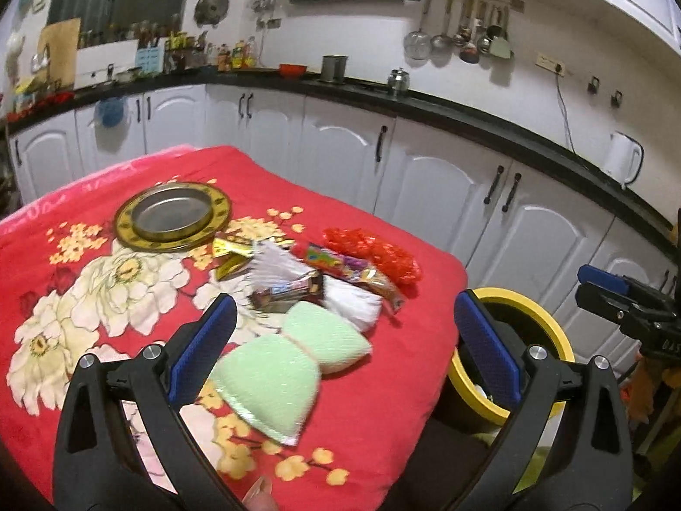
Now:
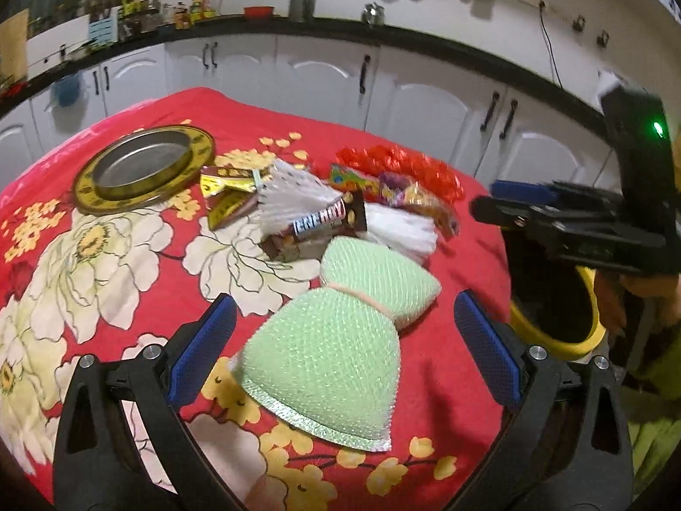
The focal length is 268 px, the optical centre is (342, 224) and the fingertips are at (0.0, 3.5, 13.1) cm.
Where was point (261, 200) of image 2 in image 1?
[252, 267]
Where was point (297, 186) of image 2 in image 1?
[278, 260]
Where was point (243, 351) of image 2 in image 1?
[219, 362]
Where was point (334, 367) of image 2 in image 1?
[273, 385]
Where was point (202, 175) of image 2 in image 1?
[215, 238]
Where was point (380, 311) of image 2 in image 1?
[311, 357]
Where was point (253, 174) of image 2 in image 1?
[253, 243]
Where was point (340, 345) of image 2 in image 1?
[281, 373]
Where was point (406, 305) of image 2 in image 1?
[333, 357]
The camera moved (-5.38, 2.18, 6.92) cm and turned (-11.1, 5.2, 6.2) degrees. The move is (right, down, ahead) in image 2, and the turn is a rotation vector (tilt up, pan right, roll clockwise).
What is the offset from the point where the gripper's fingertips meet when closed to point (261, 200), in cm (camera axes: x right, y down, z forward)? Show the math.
In image 1: (252, 267)
Lens distortion: too large to triangulate
Estimated depth ≈ 19.0 cm
Right of the camera ≈ -5.9 cm
Down from the camera ≈ -1.7 cm
Offset = (right, down, depth) - fingertips = (-5.9, -1.7, 19.0) - (0.0, 3.5, 13.1) = (-5.9, -5.2, 5.9) cm
Between the fingers? no
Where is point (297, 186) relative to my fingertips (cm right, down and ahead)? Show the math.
In image 1: (278, 260)
Lens distortion: small
Corrected for the turn = (278, 260) rotated by (11.1, -5.2, -6.2) degrees = (254, 216)
Disparity in x = 254 - 297 = -43 px
Pixels from centre = 254 - 342 = -88 px
Depth = (focal length × move right - pixels from centre × move ahead) / disparity = (268 × (-5.38) - (-88) × 6.92) / (-43) = (-1441.84 - (-608.96)) / (-43) = -832.88 / (-43) = 19.4 cm
Right of the camera = (x - centre x) × depth / focal length = (297 - 342) × 19.4 / 268 = -3.3 cm
Down from the camera = (y - centre y) × depth / focal length = (186 - 224) × 19.4 / 268 = -2.8 cm
Offset = (right, down, depth) - fingertips = (-3.3, -2.8, 19.4) - (0.0, 3.5, 13.1) = (-3.3, -6.3, 6.3) cm
Between the fingers? no
